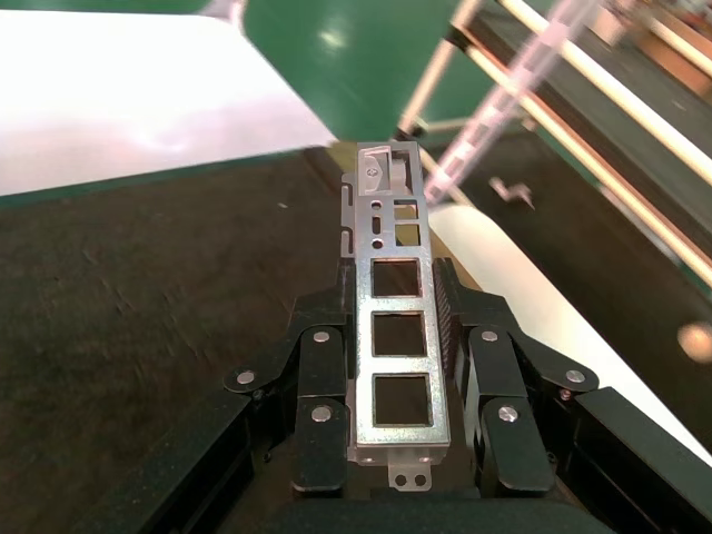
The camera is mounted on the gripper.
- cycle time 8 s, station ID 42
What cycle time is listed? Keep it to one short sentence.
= The cycle time is 8 s.
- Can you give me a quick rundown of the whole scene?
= A black gripper is at the bottom of the view, with a shiny metal part between its fingers. Below is a dark, worn surface with white panels on either side. A green floor and some pale tubular framing are blurred in the background.
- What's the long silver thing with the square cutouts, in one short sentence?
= It looks like a sheet-metal bracket or cage.
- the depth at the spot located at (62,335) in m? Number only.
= 0.270
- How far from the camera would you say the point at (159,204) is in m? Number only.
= 0.355
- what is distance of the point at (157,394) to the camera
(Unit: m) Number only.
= 0.272
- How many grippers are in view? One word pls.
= One
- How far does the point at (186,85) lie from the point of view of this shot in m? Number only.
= 0.599
